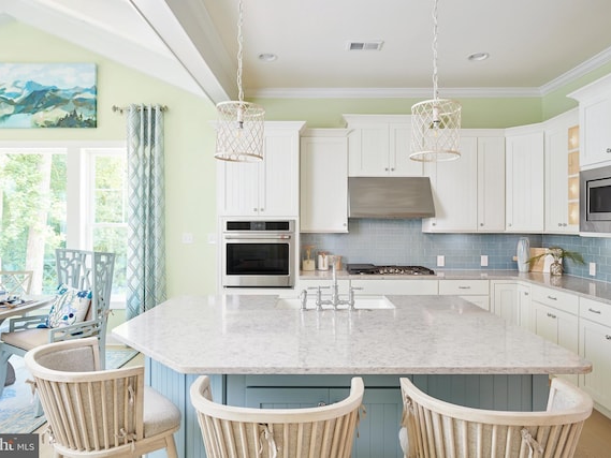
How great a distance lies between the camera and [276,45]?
3371 mm

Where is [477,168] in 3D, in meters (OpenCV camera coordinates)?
(1.79, -0.63, 4.13)

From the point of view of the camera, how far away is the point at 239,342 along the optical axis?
166 centimetres

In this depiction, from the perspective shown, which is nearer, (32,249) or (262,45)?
(262,45)

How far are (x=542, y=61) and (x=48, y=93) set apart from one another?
5134 millimetres

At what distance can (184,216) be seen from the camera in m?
4.47

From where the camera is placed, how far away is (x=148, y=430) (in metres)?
1.47

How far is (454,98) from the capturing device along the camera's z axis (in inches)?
175

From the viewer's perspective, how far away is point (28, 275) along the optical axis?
12.9 ft

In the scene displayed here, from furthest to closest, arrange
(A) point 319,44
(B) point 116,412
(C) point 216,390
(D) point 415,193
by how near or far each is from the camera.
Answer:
(D) point 415,193 → (A) point 319,44 → (C) point 216,390 → (B) point 116,412

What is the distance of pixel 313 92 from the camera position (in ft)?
14.5

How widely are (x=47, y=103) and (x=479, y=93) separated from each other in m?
4.82

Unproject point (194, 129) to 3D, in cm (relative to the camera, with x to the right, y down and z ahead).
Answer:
(-124, -112, 446)

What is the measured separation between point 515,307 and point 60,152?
17.0 feet

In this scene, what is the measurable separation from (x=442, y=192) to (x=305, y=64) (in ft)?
6.23

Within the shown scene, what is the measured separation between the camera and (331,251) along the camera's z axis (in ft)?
14.5

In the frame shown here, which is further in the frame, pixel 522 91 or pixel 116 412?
pixel 522 91

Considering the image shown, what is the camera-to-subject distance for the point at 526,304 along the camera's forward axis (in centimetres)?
365

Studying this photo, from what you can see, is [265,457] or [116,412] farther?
[116,412]

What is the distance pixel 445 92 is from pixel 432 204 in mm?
1348

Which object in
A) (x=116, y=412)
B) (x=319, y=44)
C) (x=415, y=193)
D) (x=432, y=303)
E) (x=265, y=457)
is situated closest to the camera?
(x=265, y=457)

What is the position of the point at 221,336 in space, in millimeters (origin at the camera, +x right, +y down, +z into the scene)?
(-370, 474, 1754)

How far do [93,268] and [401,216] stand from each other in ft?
9.34
